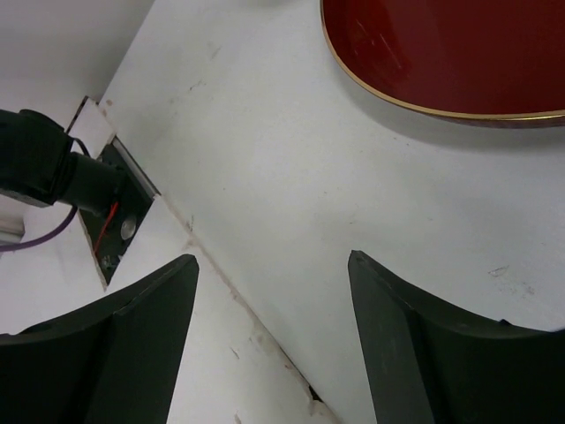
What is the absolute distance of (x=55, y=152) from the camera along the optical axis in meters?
0.353

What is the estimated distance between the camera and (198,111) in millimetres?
382

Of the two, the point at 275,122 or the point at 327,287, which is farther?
the point at 275,122

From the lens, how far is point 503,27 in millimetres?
193

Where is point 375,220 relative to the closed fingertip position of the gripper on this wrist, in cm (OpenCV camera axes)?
(6.1, -1.6, 6.4)

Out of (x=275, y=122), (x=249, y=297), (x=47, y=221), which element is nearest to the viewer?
(x=249, y=297)

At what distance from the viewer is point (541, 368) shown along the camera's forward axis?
42 millimetres

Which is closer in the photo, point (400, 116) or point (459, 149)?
point (459, 149)

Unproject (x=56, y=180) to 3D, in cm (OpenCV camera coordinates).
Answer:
(-24.0, -3.6, 36.2)

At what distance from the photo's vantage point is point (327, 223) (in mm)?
235

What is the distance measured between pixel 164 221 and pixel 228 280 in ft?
0.393

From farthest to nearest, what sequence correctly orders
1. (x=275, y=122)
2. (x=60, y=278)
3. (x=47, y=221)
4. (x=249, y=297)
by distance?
1. (x=47, y=221)
2. (x=60, y=278)
3. (x=275, y=122)
4. (x=249, y=297)

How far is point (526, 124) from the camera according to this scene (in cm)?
16.0

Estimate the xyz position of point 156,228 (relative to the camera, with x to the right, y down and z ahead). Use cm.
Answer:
(-13.3, 1.4, 36.2)

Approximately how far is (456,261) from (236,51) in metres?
0.309

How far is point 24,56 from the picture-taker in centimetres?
56.6

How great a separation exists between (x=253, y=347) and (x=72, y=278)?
340 mm

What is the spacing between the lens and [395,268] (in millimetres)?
197

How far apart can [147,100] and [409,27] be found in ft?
1.204

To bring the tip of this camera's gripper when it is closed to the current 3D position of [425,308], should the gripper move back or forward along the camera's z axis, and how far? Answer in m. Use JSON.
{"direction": "back", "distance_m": 0.066}

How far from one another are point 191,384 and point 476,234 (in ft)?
0.749

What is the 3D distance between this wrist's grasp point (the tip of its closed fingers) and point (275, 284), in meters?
0.102

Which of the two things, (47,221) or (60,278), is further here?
(47,221)

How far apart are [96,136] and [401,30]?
49.9 cm

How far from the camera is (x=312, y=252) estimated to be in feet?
0.773

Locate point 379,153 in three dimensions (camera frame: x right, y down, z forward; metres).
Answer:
(0.062, -0.040, 0.226)

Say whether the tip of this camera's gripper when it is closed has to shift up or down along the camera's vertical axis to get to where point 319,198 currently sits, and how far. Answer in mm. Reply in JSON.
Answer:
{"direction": "up", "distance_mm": 31}
